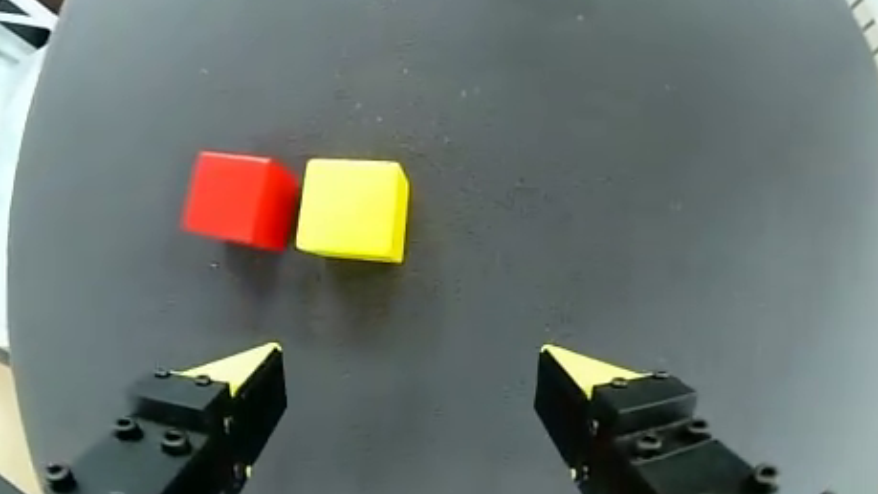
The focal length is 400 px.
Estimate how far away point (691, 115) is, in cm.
14.8
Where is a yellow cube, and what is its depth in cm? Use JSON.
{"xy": [354, 202], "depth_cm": 12.6}
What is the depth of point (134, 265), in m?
0.162
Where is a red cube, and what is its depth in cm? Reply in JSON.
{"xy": [243, 194], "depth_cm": 13.3}
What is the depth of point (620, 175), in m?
0.147
